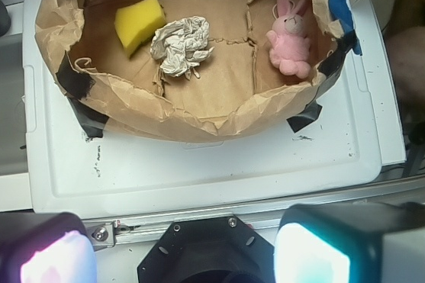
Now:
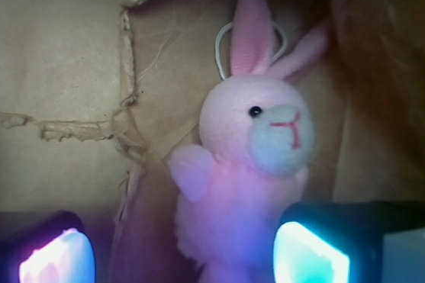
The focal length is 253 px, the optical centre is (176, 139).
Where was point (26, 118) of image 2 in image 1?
[222, 39]
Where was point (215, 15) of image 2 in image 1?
[271, 2]
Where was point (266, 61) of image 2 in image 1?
[289, 11]
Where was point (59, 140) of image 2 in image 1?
[232, 44]
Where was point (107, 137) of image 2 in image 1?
[246, 41]
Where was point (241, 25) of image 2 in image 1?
[279, 3]
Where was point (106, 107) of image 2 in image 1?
[243, 33]
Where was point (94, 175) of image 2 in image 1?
[243, 51]
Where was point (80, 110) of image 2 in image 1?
[236, 35]
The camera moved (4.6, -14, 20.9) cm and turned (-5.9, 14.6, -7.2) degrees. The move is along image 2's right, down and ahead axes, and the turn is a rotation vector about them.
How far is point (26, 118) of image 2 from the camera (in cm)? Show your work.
Match in image 1: (222, 39)
Lens distortion: small
Without the rotation = (222, 39) rotated by (5.9, -14.6, 7.2) degrees = (172, 13)
Parallax in x = 172 - 26 = 146 px
Pixels from centre = 172 - 176 = -4 px
Depth = (focal length * move right - pixels from centre * move ahead) / parallax = (253 * 4.6 - (-4) * 20.9) / 146 = (1163.8 - (-83.6)) / 146 = 1247.4 / 146 = 8.5 cm
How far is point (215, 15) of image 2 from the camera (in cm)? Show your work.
Match in image 1: (271, 2)
Lens distortion: too large to triangulate
Depth by eye ≈ 9.2 cm
